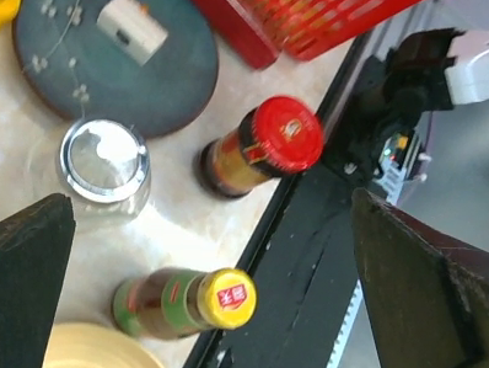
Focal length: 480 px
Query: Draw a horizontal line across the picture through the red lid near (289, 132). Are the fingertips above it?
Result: No.
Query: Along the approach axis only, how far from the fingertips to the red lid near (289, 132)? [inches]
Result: That'd be 7.1 in.
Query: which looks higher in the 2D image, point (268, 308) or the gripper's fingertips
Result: The gripper's fingertips are higher in the 2D image.
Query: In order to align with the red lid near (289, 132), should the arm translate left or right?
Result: I'm going with right.
